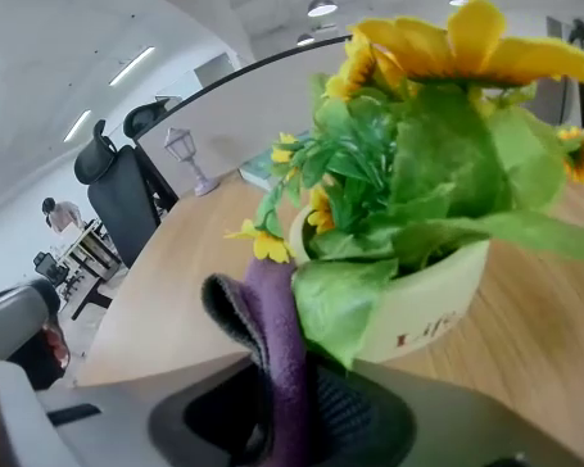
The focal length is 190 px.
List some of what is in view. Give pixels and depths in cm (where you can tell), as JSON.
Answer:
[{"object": "purple cloth", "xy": [281, 366], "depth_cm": 8.2}, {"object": "cream pot", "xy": [438, 305]}]

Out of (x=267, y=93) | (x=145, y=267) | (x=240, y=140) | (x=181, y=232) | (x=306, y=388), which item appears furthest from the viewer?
(x=240, y=140)

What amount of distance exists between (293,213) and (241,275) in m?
0.113

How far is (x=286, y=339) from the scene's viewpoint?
86mm

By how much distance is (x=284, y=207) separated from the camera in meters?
0.293

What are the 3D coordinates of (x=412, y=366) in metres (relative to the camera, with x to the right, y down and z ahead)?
(0.092, 0.097, 0.112)

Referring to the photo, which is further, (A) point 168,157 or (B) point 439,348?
(A) point 168,157

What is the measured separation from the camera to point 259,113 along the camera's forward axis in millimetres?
480

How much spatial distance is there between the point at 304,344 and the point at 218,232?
260 mm

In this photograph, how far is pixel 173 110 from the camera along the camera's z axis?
1.472 feet

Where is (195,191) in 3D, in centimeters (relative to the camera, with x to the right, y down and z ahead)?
(-27.1, -12.3, 51.2)

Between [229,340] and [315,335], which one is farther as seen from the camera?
[229,340]

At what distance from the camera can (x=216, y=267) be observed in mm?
239

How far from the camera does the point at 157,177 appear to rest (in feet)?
1.862

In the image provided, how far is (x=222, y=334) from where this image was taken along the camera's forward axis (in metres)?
0.159

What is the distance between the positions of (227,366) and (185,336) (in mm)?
133

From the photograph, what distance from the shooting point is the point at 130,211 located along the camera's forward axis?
594 millimetres

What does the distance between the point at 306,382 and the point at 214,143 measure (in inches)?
23.57
